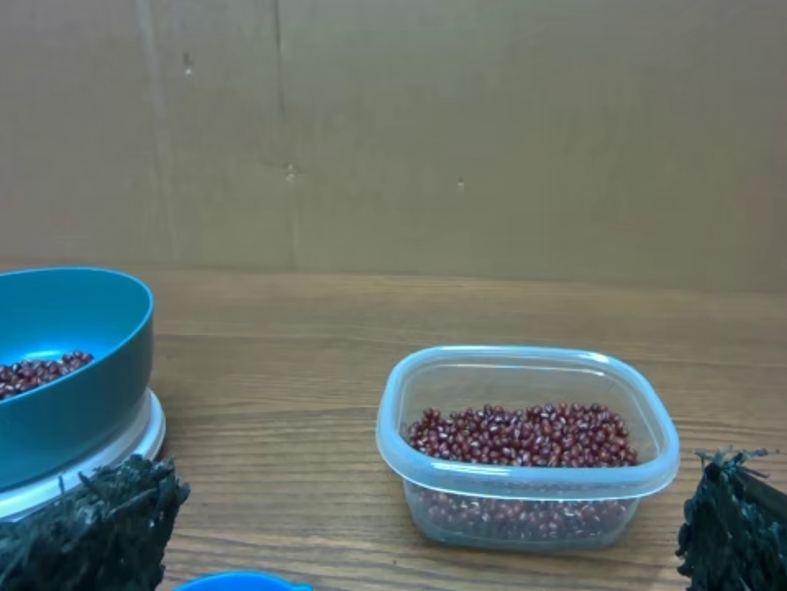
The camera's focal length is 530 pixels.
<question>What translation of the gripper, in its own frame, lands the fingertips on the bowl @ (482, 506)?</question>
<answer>2.1 cm to the right; 13.4 cm down; 12.4 cm forward.</answer>
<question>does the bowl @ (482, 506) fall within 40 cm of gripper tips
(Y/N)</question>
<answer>Y.</answer>
